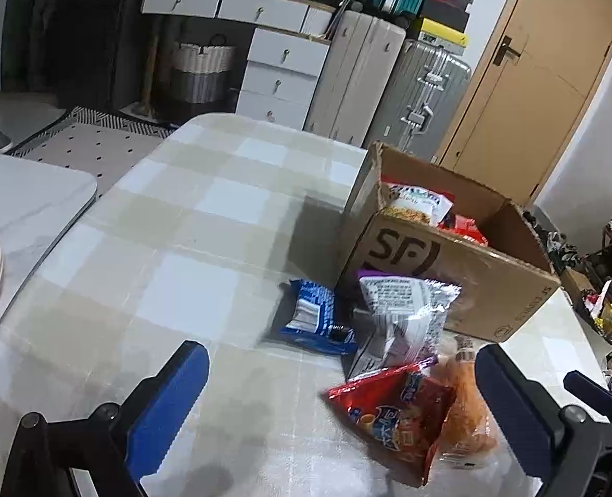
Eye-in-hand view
1. ok so the spot at pixel <436, 142> and the spot at pixel <188, 195>, which one is further away from the camera in this shot
spot at pixel <436, 142>
2. Is the distance from the camera to the spot at pixel <499, 91> smaller than the distance from the camera to the spot at pixel <586, 296>?
No.
3. Please report the distance between the lens and the spot at pixel <482, 81>. I need it in meters.
1.8
4. Is the spot at pixel <582, 302> less than 0.5 m out from the lens?
No.
